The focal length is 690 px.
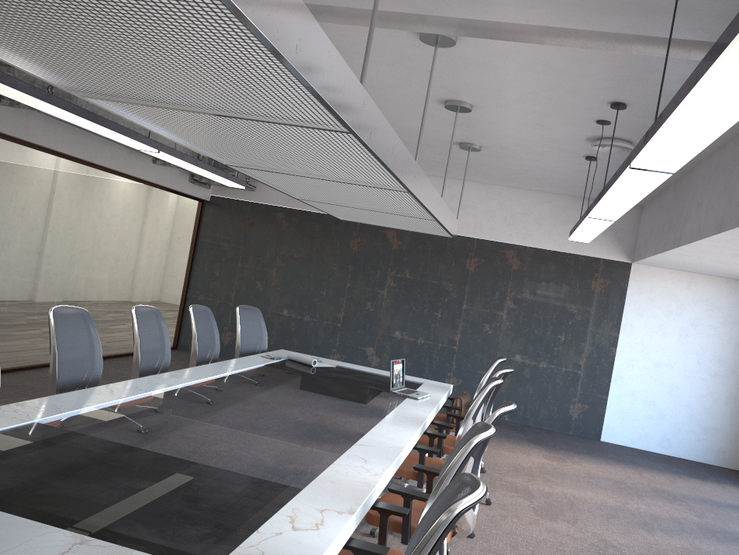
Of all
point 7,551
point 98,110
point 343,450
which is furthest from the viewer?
point 98,110

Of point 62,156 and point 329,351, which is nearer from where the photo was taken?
point 62,156

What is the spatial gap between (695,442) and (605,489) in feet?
10.6

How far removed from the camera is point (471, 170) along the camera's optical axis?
9266 millimetres

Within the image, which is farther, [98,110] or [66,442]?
[98,110]

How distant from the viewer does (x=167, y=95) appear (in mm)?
2946

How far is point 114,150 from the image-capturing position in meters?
8.37

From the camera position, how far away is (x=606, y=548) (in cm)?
519

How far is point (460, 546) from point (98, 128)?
4.04 meters

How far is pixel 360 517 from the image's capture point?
2916mm

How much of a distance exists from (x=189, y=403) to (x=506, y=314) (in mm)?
6576

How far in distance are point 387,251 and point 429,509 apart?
828cm

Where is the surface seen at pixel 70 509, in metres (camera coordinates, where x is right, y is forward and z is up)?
(-1.02, 2.35, -0.79)

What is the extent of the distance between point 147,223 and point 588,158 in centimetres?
593

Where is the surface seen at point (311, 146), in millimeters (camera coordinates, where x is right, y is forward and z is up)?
(-301, 3553, 677)

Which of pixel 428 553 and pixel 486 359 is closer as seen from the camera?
pixel 428 553

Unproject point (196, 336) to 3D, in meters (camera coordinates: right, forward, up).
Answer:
(-1.53, 6.08, -0.52)

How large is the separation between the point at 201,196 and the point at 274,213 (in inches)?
45.6

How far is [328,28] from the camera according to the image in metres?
4.77

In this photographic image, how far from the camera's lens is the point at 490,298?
33.1 feet

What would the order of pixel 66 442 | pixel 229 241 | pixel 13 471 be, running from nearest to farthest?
pixel 13 471
pixel 66 442
pixel 229 241

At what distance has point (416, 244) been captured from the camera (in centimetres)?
1032

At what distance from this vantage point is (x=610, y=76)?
4.72 metres
